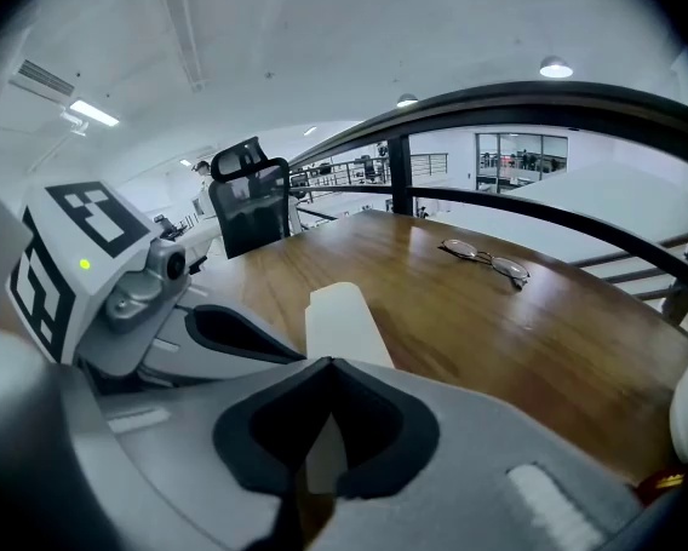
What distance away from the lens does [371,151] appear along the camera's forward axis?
15.474 ft

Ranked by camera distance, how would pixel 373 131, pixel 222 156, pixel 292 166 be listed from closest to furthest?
pixel 373 131 < pixel 222 156 < pixel 292 166

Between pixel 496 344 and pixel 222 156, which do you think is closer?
pixel 496 344

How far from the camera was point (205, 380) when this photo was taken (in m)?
0.067

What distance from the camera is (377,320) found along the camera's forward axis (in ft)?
0.605

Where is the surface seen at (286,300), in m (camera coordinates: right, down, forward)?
(-0.078, 0.035, 0.239)

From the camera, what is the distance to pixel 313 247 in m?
0.379

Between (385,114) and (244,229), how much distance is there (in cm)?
83.3

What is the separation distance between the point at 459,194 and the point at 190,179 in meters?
5.195

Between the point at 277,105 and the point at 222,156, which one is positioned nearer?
the point at 222,156

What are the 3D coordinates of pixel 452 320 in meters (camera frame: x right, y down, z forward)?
(0.107, 0.044, 0.164)

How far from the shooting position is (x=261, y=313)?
0.225 meters

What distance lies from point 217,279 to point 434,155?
658.7 cm

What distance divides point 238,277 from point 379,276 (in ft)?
0.881

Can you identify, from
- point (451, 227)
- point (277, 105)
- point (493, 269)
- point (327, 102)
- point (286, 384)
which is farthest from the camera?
point (327, 102)

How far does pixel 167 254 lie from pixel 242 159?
3.227 ft

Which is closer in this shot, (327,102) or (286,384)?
(286,384)

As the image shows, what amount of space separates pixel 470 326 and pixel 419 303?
0.057 metres

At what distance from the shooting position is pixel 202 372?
68 mm

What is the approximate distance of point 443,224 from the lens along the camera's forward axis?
0.363 meters

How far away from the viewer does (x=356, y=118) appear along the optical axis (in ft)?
11.473

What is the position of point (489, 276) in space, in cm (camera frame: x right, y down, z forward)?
(18.7, 0.3, 20.1)

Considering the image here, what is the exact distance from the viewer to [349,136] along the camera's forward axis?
1.880 ft
